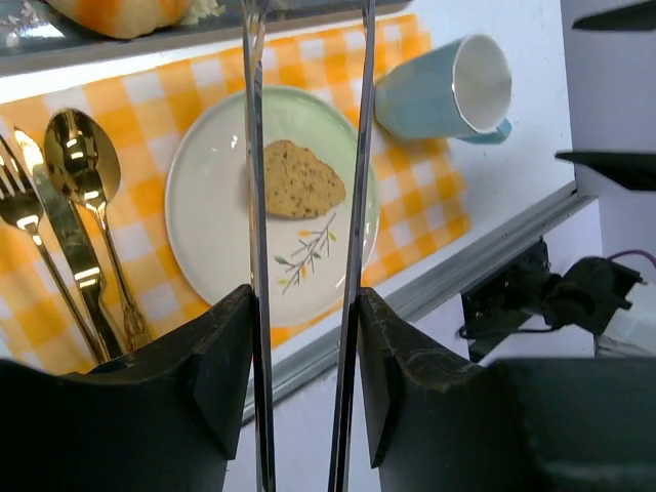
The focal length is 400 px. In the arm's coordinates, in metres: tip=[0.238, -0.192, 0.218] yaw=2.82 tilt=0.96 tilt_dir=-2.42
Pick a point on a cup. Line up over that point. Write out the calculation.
Cup: at (452, 91)
Where the gripper would land: (166, 250)
Gap right in the image ≈ 0.195 m
Gap up in the image ≈ 0.124 m
Image right, in the arm's axes = (cos(yaw), sin(yaw)) = (cos(2.82), sin(2.82)) = (-0.949, 0.316)
Image up, in the arm's axes = (-sin(yaw), cos(yaw)) = (-0.316, -0.949)
Move = gap right × image right + gap up × image up = 0.195 × (-0.949, 0.316) + 0.124 × (-0.316, -0.949) = (-0.224, -0.056) m
Target = tip + move = (0.238, -0.192) + (-0.224, -0.056) = (0.014, -0.248) m
Length of the move = √((-0.224)² + (-0.056)²) = 0.231 m
Already lined up (within 0.02 m)? 0.231 ≥ 0.02, so no
